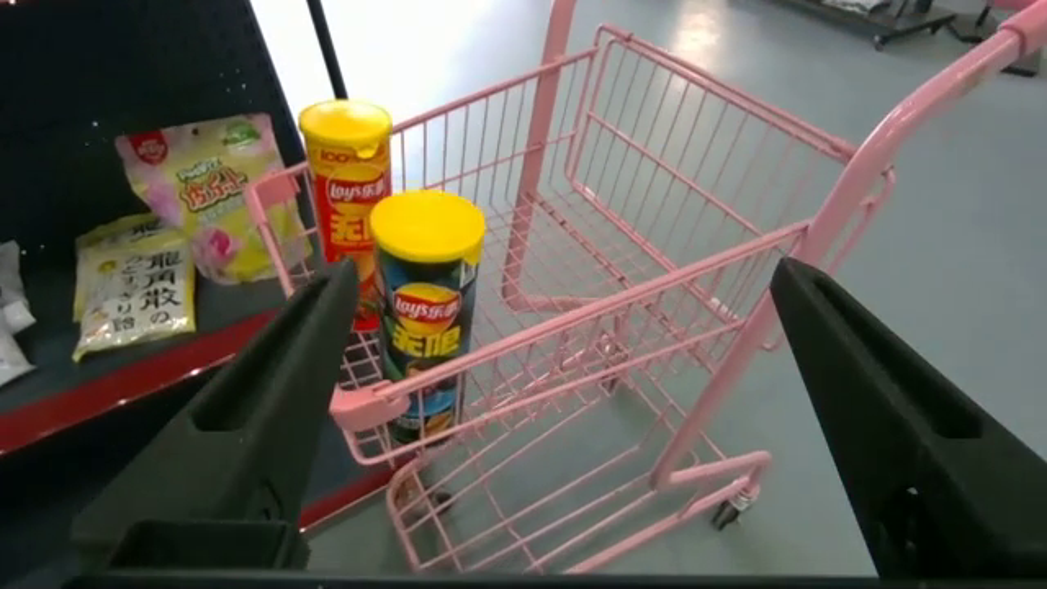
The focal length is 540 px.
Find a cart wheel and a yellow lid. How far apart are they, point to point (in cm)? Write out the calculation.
Cart wheel: pixel (725, 516), depth ~ 96.3 cm
Yellow lid: pixel (427, 223), depth ~ 30.8 cm
Offset in the image plane ~ 60.2 cm
Depth offset = 96.3 - 30.8 = 65.5 cm
Straight-line distance = sqrt(offset in the image plane**2 + depth offset**2) = sqrt(60.2**2 + 65.5**2) = 89.0 cm
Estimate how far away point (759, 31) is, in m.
2.677
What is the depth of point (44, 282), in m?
0.735
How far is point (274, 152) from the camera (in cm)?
65.3
